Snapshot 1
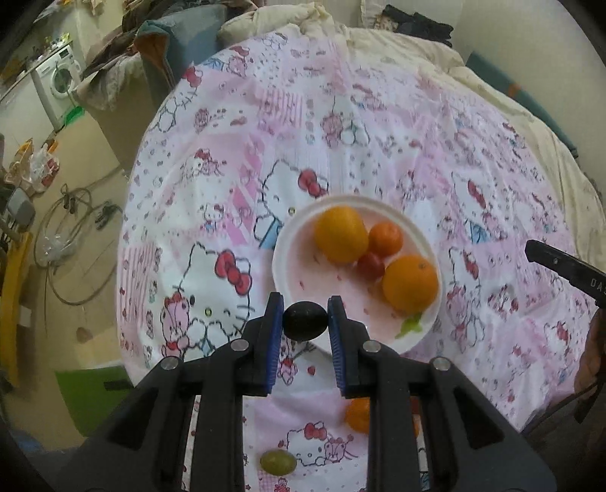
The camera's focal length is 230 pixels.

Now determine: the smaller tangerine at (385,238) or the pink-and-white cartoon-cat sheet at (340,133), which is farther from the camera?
the pink-and-white cartoon-cat sheet

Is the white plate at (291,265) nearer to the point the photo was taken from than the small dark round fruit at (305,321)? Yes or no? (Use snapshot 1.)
no

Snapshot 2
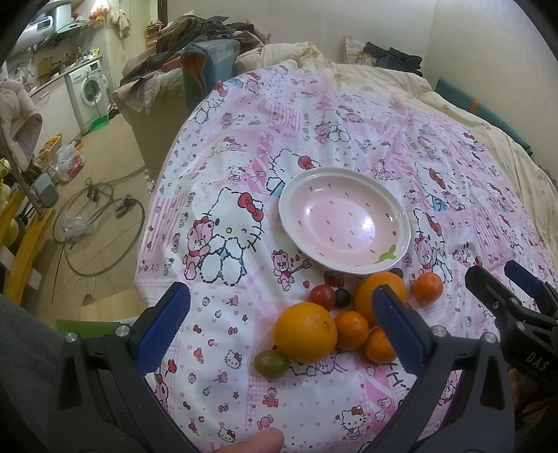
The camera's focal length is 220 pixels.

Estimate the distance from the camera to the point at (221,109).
420mm

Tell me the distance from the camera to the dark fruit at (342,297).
229mm

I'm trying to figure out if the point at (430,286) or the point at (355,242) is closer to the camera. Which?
the point at (430,286)

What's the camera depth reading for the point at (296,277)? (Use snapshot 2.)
247mm

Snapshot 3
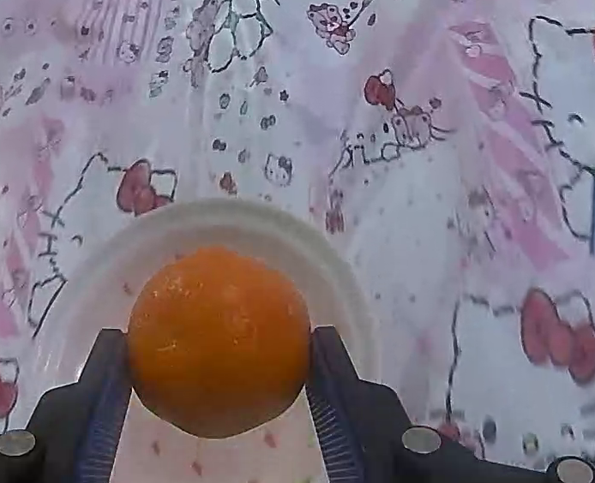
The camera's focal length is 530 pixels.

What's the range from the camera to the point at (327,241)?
253mm

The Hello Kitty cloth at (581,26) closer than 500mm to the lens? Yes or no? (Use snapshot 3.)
yes

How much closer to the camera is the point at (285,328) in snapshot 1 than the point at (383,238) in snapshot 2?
181mm

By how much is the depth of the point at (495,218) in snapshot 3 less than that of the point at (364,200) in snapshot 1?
57mm

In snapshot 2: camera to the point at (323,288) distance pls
224mm

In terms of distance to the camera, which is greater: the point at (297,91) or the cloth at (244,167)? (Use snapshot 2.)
the point at (297,91)

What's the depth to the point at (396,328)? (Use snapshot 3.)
243mm

